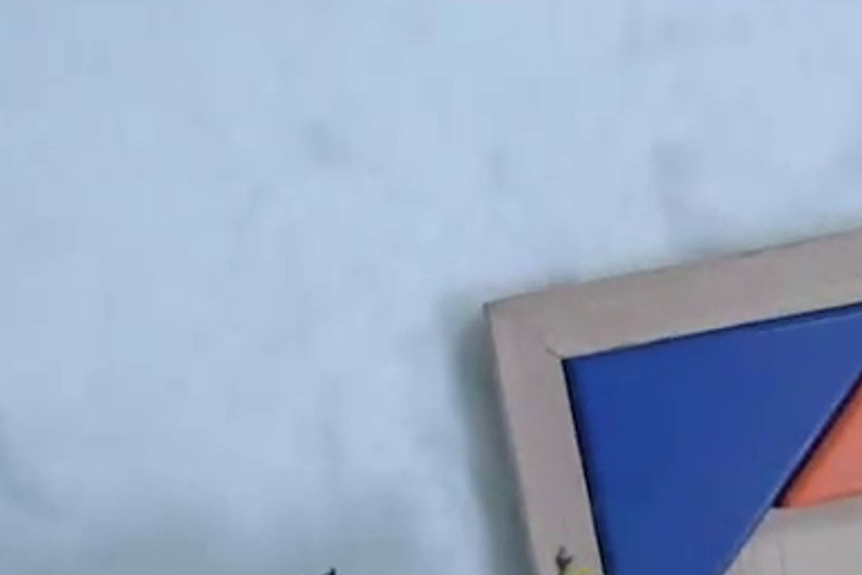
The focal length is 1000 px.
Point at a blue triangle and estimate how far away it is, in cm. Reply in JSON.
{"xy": [696, 425], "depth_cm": 14.1}
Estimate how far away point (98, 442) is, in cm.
15.1
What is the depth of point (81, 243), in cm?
15.1
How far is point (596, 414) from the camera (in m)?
0.14
